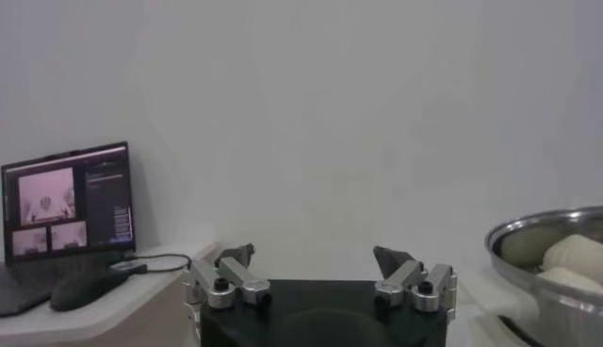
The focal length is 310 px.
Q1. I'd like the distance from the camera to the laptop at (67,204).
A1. 28.2 inches

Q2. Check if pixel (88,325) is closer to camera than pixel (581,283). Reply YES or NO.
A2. NO

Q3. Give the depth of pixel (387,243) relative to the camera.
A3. 25.4 inches

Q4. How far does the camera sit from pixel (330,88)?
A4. 25.2 inches

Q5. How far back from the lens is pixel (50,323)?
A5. 15.7 inches

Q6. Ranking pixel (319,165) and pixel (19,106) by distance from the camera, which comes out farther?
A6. pixel (19,106)

